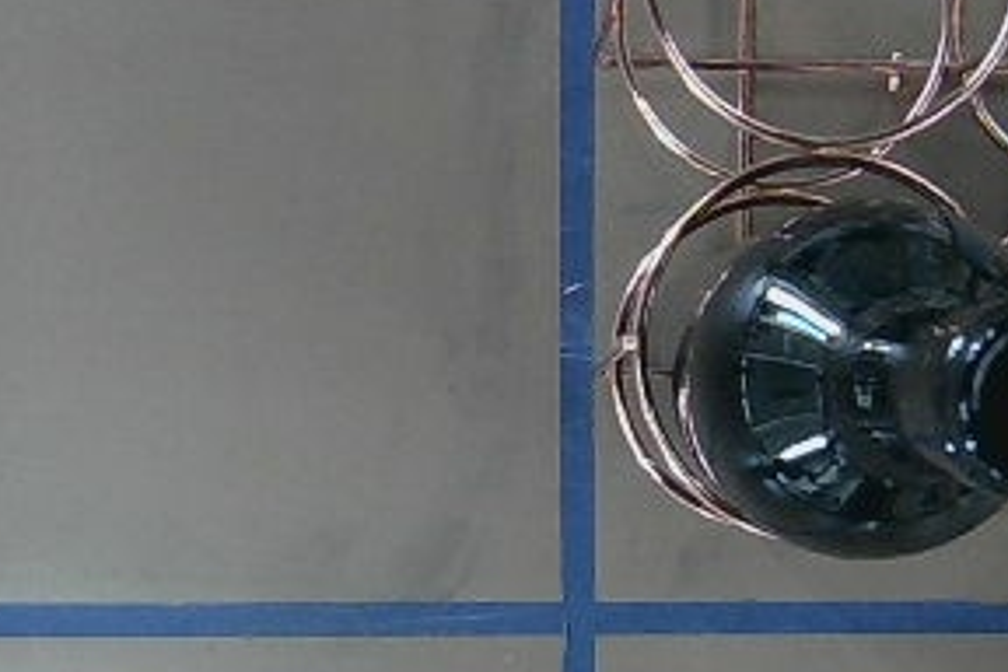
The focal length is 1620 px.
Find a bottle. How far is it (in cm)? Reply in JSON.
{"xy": [880, 386], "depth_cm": 27.7}
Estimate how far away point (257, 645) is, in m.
0.477
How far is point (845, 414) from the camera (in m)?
0.289
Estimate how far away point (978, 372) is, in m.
0.223
